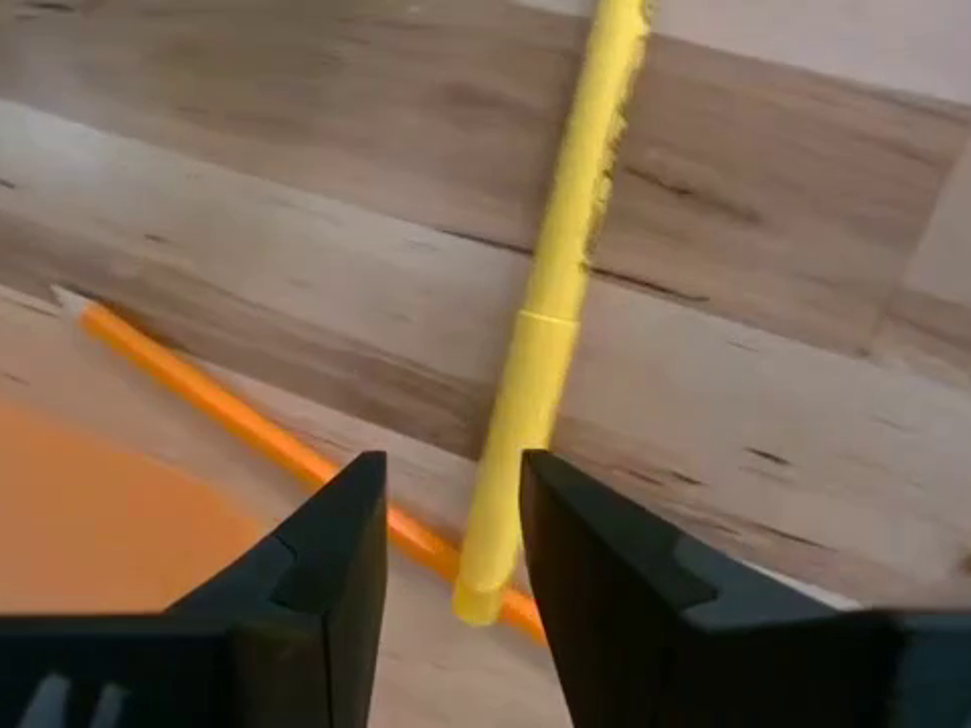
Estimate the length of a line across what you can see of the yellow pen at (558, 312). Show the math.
Real size ~ 1.1 cm
Opposite edges: (522, 303), (579, 317)
Size in the image = sqrt((579 - 522)**2 + (317 - 303)**2) = 59 px
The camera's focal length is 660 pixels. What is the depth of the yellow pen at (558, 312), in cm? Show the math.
Depth = focal length * real size / size in the image = 660 * 1.1 / 59 = 12.3 cm
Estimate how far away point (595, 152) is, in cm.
11.5
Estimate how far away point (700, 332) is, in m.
0.124
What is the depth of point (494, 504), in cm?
13.3
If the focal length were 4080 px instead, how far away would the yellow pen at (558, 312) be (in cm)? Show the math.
Depth = focal length * real size / size in the image = 4080 * 1.1 / 59 = 76.1 cm
